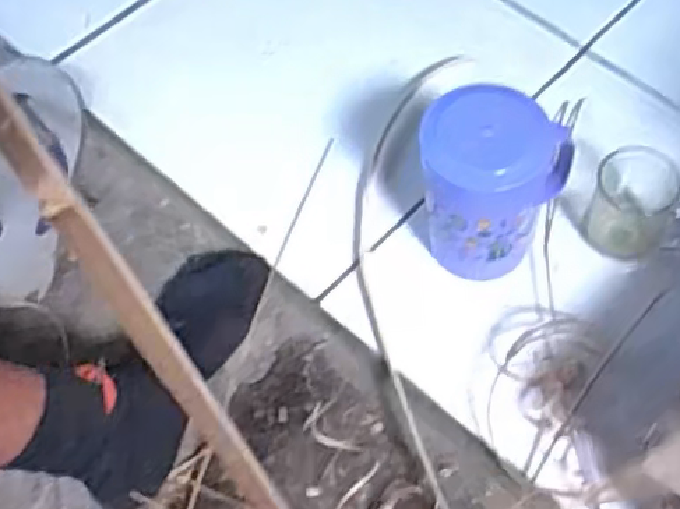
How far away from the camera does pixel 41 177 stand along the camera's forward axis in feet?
1.22

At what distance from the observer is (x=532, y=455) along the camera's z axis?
27.34 inches

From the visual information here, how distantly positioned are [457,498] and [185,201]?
37.9cm

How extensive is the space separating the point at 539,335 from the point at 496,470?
118mm

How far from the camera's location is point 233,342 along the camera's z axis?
0.77 metres

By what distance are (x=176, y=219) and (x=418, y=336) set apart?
10.58 inches

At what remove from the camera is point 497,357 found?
0.74 meters

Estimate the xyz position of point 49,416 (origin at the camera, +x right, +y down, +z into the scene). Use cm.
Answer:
(-21.3, 12.0, 68.4)

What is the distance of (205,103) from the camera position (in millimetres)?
905

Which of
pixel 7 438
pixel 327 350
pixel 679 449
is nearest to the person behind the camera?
pixel 679 449

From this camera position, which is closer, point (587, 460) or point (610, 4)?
point (587, 460)

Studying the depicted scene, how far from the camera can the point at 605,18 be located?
93.4 centimetres

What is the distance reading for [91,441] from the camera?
694mm

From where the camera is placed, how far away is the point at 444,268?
78.8 cm

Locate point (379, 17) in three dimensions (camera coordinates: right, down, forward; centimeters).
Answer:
(4.2, -25.0, 92.3)

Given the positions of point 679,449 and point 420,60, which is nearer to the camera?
point 679,449

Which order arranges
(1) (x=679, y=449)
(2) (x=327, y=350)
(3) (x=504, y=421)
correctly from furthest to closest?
(2) (x=327, y=350), (3) (x=504, y=421), (1) (x=679, y=449)

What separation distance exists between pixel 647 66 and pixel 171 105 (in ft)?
1.61

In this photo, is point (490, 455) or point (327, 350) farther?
point (327, 350)

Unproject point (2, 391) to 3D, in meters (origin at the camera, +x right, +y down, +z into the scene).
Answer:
(-0.222, 0.091, 0.617)

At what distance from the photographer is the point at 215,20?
3.110 ft

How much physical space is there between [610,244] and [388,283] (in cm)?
20.3

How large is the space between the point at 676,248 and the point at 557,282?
10.7 cm
